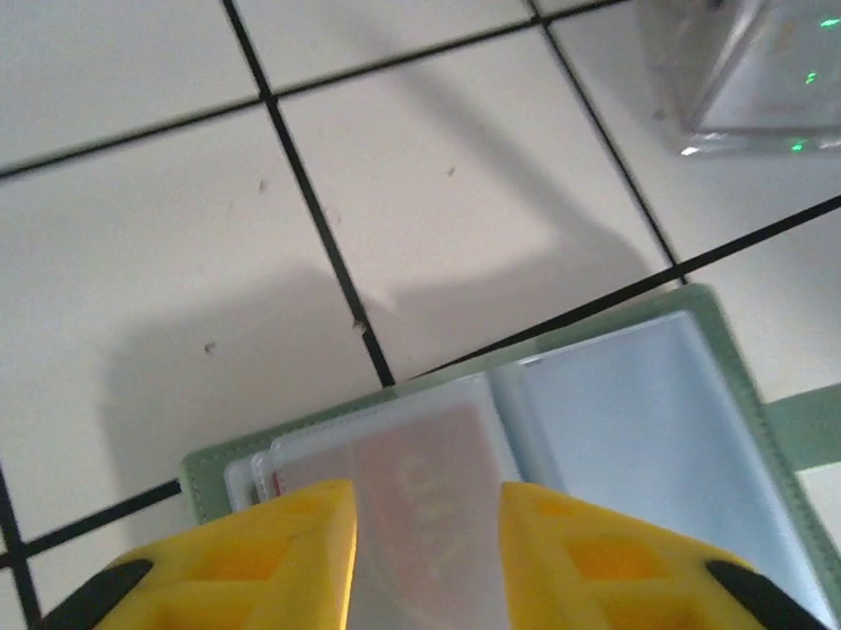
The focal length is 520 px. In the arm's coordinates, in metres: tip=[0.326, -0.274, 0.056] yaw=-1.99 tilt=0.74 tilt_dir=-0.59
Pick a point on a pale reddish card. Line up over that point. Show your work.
Pale reddish card: pixel (421, 486)
Where the gripper would land: (397, 492)
Error right in the picture ≈ 0.006 m
Error up in the picture ≈ 0.002 m
Picture right, in the arm's axes = (cos(yaw), sin(yaw)) = (cos(-1.99), sin(-1.99)) = (-0.407, -0.913)
Picture up, in the arm's axes = (-sin(yaw), cos(yaw)) = (0.913, -0.407)
Move = error right · picture right + error up · picture up = 0.006 · (-0.407, -0.913) + 0.002 · (0.913, -0.407) = (-0.001, -0.006) m
New position = tip + move = (0.326, -0.274) + (-0.001, -0.006) = (0.325, -0.280) m
Distance to move = √((-0.001)² + (-0.006)²) = 0.006 m
Already lined up (within 0.02 m)? 0.006 < 0.02, so yes
